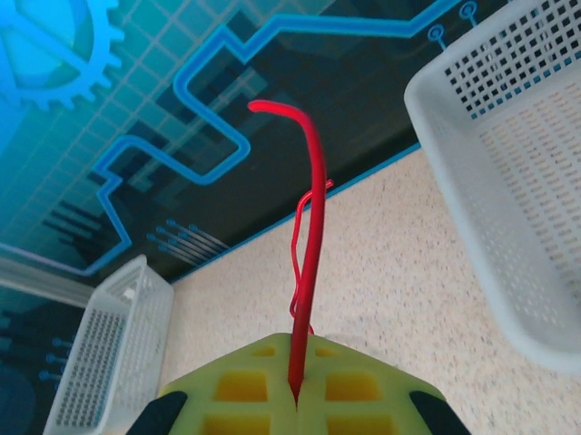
**Question:** Taking the surface at (456, 236) as the reference, how far behind it is the surface at (319, 314) in depth?
**Answer:** About 8.8 cm.

**Question:** How far away from the viewer does the surface at (177, 140) sit?
**Answer:** About 52.8 cm.

**Question:** Which one is farther, camera-wise: the surface at (395, 170) or the surface at (291, 33)?
**Answer:** The surface at (395, 170).

